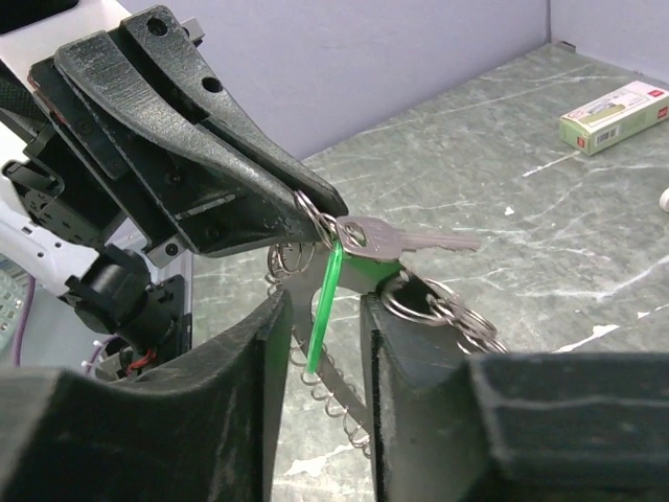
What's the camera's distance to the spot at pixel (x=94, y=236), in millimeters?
294 millimetres

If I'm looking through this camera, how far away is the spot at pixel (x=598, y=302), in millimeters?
383 millimetres

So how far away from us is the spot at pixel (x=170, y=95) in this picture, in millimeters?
165 millimetres

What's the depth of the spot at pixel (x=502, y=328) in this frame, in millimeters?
399 millimetres

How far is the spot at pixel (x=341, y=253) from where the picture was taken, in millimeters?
138 millimetres

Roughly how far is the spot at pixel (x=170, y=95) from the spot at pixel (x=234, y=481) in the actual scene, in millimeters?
145 millimetres

